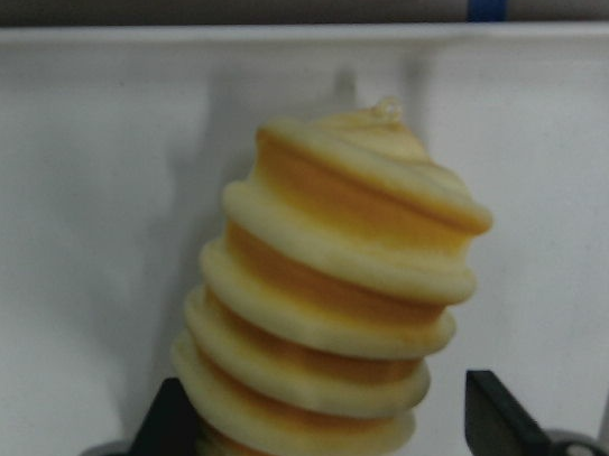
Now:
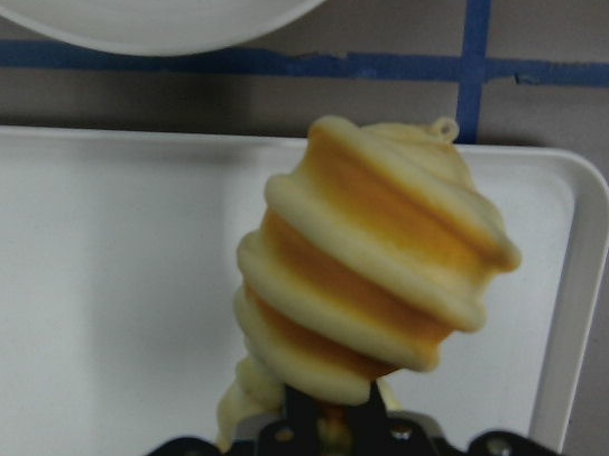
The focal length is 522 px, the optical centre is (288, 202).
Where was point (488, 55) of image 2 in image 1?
out of view
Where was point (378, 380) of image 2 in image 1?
on the gripper
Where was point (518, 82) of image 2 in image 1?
out of view
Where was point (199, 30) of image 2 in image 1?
out of view
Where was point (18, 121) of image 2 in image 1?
out of view
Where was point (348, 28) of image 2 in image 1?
out of view
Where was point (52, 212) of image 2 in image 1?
out of view
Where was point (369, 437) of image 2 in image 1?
on the gripper
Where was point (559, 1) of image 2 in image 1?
out of view
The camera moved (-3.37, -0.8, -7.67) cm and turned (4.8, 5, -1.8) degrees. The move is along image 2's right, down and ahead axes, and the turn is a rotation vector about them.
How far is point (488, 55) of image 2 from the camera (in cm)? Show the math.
In image 1: out of view, so can't triangulate
Estimated depth: about 21.0 cm
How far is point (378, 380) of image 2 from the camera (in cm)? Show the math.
In image 1: it moves with the camera, so can't triangulate
Estimated depth: about 14.1 cm
